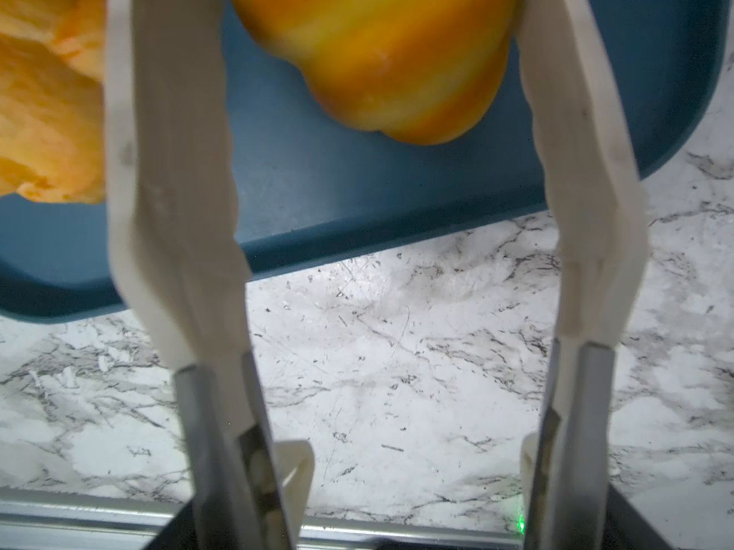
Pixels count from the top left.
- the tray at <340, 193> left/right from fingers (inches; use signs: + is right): -1
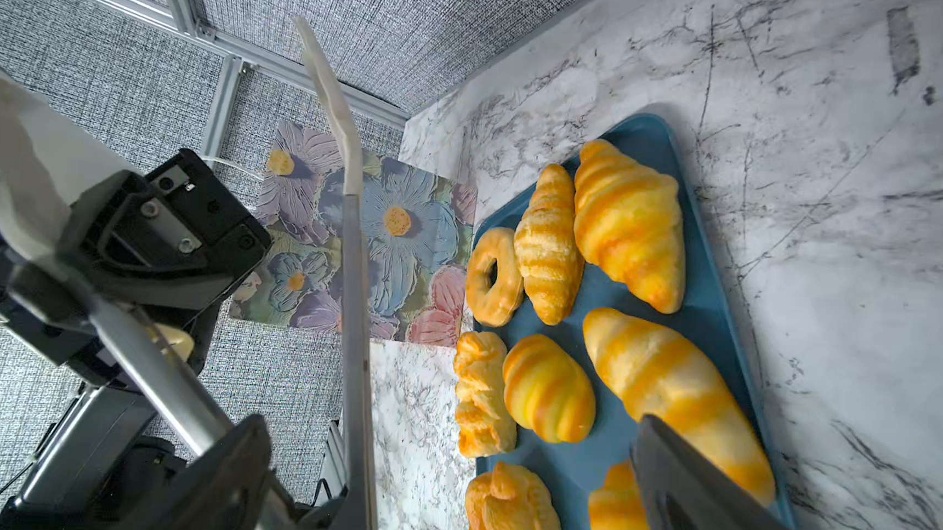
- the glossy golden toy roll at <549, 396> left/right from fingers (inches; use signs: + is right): 3
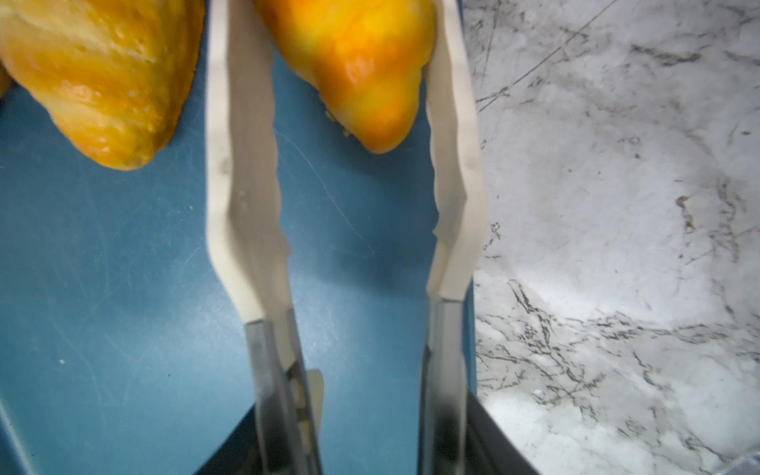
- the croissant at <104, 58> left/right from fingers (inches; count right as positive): -3
